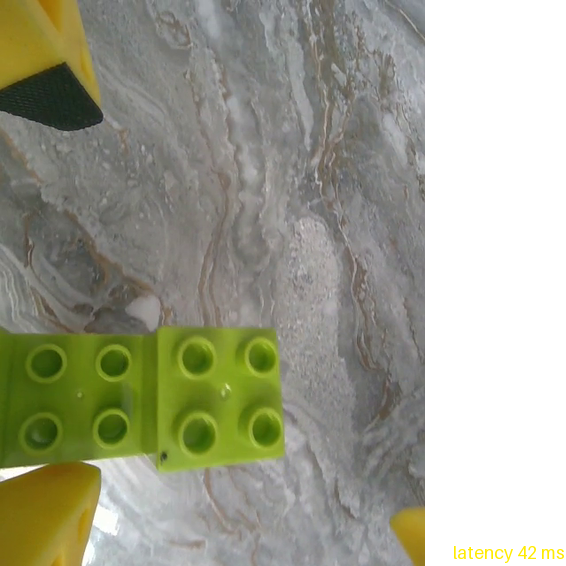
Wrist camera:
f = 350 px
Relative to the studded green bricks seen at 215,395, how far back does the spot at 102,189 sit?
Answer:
0.098 m
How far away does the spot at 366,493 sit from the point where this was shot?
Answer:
0.262 m
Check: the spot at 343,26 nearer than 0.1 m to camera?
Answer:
No
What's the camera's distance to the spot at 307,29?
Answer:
0.224 m
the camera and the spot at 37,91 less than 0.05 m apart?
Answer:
No
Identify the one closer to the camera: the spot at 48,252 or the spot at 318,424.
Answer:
The spot at 48,252
